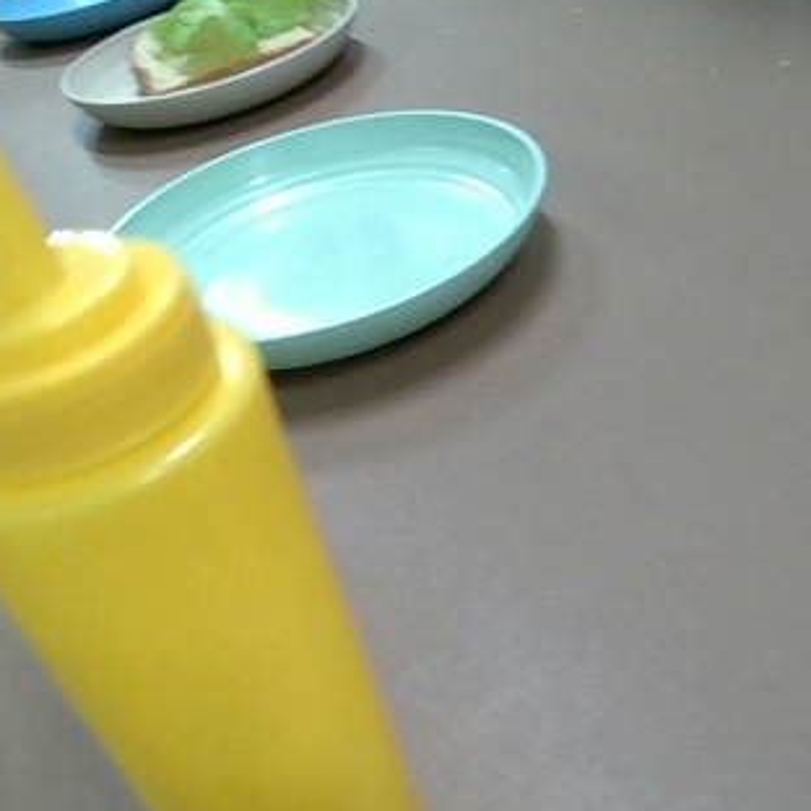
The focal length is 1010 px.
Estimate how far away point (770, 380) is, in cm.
32.8
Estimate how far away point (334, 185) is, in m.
0.488
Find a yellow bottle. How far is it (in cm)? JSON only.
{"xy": [115, 482], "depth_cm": 11.9}
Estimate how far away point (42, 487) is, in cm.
11.9
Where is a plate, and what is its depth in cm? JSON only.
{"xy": [328, 235], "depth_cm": 45.3}
